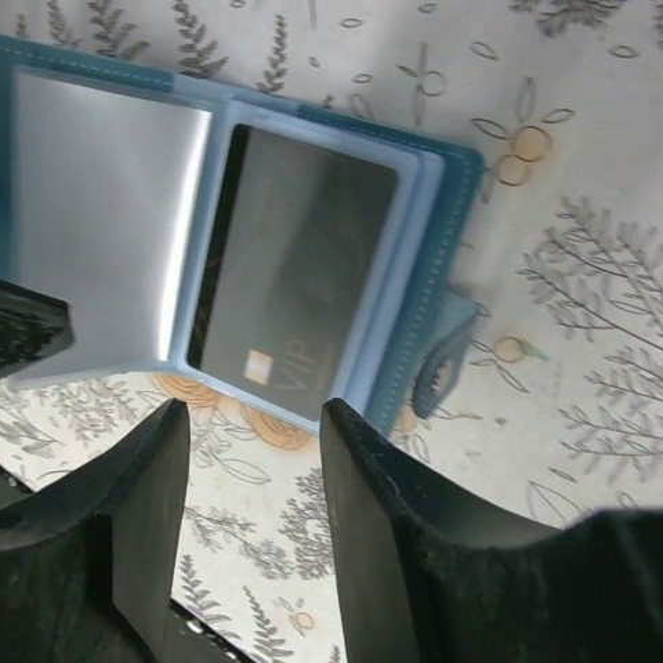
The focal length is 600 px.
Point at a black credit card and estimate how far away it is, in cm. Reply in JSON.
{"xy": [305, 196], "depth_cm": 17.8}
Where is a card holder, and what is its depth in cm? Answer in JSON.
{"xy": [98, 220], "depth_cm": 19.0}
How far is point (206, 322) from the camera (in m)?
0.206
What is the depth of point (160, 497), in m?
0.102
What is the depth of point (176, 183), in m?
0.194
